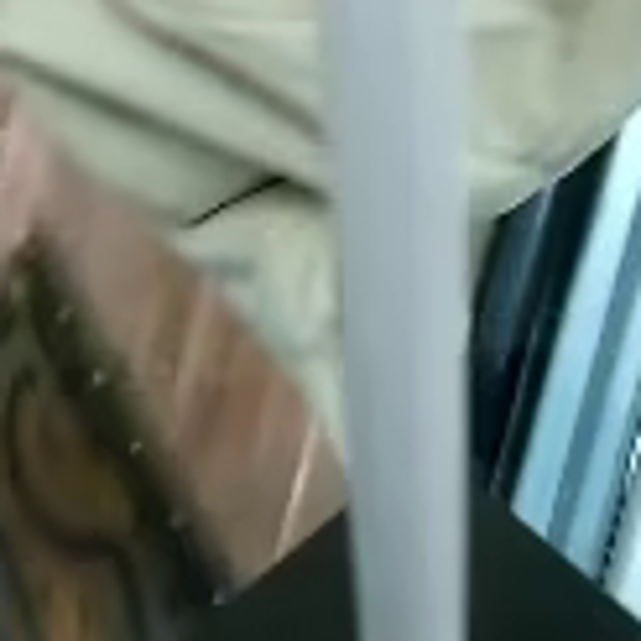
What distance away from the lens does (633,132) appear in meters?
0.400

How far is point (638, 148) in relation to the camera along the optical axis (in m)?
0.401

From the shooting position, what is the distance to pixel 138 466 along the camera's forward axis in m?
0.394

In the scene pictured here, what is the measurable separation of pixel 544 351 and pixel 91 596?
16.4 cm

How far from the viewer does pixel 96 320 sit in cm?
38.6

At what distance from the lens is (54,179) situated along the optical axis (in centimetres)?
37.9

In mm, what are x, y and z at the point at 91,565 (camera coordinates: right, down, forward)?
(-72, 77, 396)

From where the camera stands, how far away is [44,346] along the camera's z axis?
386mm

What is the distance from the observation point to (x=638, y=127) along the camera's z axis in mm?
400

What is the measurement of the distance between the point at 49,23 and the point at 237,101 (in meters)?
0.054

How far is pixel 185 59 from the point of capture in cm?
33.6

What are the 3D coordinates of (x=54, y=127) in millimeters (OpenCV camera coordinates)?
(-76, -56, 366)

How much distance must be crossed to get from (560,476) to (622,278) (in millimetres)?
68

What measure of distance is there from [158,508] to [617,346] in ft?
0.515

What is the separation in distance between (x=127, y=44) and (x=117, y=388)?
0.357ft

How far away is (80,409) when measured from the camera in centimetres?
39.0

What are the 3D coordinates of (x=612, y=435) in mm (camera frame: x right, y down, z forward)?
(96, 38, 409)
